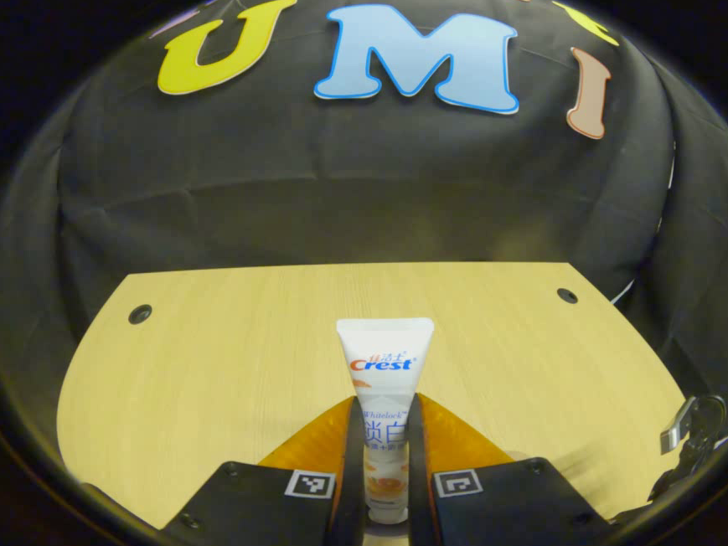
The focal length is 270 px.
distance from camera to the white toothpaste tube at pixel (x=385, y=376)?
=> 113 mm.
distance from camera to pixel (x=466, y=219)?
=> 555 mm.
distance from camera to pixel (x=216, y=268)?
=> 598 mm.
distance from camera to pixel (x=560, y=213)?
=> 537 mm.
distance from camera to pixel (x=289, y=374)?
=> 321 mm.
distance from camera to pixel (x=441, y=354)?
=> 361 mm.
